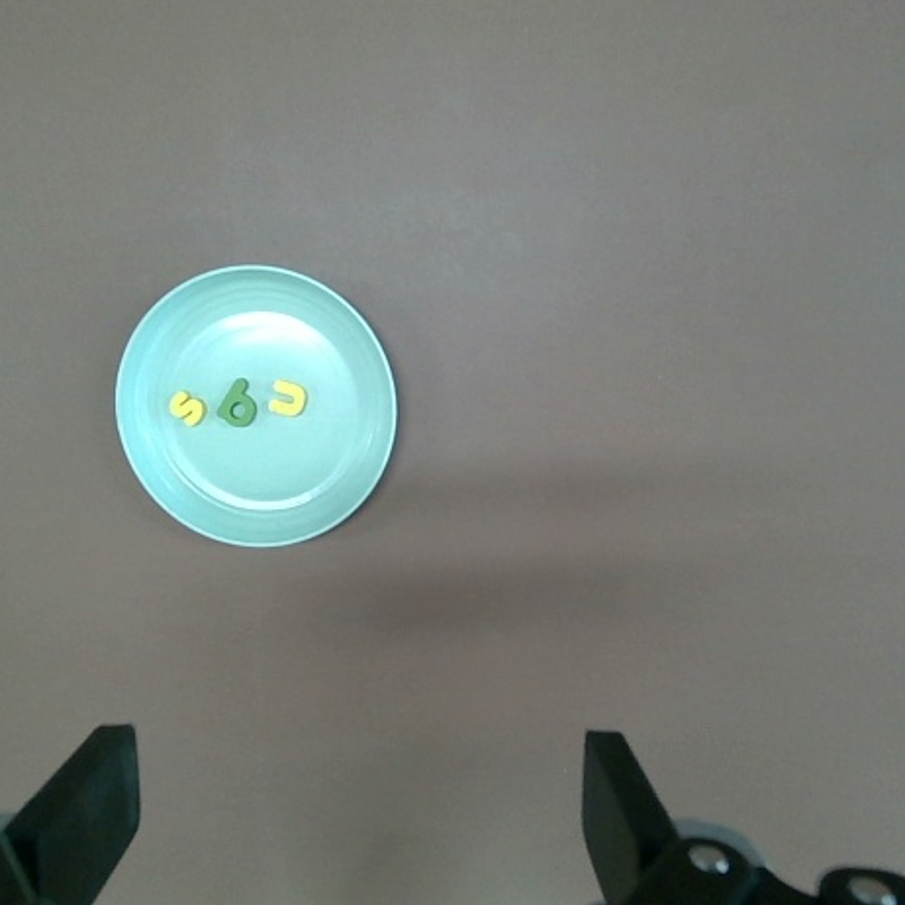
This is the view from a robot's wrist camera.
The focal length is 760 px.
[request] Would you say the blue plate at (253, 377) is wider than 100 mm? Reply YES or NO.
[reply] YES.
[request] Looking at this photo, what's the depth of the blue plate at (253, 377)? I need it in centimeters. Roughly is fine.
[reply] 55 cm.
